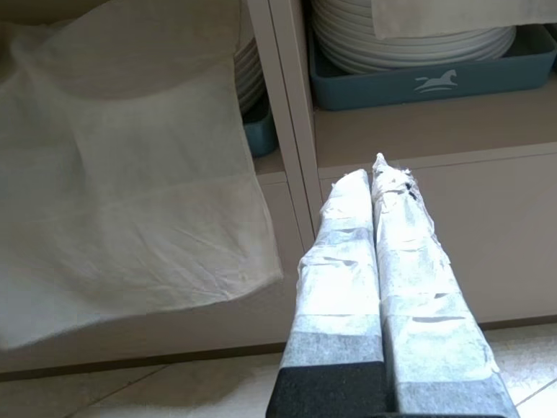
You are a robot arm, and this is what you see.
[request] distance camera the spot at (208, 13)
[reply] Depth: 53 cm.
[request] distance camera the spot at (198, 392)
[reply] Depth: 73 cm.
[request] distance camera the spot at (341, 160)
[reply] Depth: 44 cm.
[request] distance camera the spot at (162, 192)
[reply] Depth: 46 cm.
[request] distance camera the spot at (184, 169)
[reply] Depth: 45 cm.
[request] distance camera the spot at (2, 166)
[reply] Depth: 47 cm.
